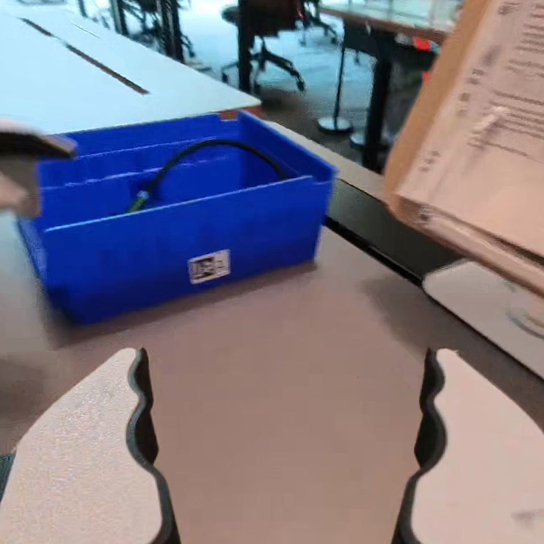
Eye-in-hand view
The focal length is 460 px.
Query: How far from the camera would you say the blue bin near (177, 239) is?
1) 752 mm 2) 435 mm
Result: 2) 435 mm
Query: Pixel (358, 85) or the grey worktop near (272, 363), which one's closer?
1) the grey worktop near (272, 363) 2) pixel (358, 85)
Result: 1) the grey worktop near (272, 363)
Query: Compared with pixel (356, 113), is pixel (490, 3) closer to the camera?
1) No 2) Yes
Result: 2) Yes
Query: Determine whether pixel (218, 467) is located at a distance greater than 150 mm from the camera.
1) Yes 2) No
Result: 1) Yes
